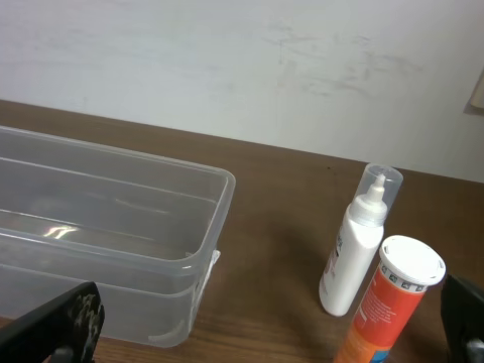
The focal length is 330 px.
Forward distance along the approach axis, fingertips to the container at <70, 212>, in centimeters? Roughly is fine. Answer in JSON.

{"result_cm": 23}

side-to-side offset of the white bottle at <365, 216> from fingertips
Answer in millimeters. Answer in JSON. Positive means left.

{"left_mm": -85}

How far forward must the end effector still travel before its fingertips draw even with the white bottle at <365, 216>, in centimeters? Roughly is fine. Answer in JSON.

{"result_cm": 16}

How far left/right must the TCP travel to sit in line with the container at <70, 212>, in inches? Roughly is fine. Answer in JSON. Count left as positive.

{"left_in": 8}

